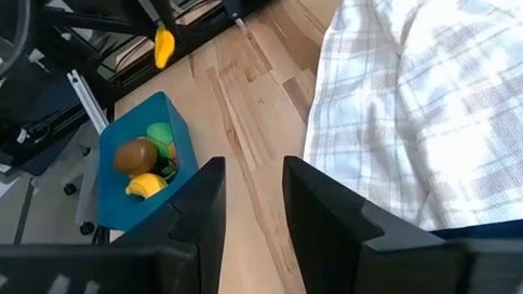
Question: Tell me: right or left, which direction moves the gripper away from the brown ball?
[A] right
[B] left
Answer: A

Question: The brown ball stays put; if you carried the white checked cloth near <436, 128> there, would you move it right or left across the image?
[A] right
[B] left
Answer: B

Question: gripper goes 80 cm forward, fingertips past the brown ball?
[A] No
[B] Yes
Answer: B

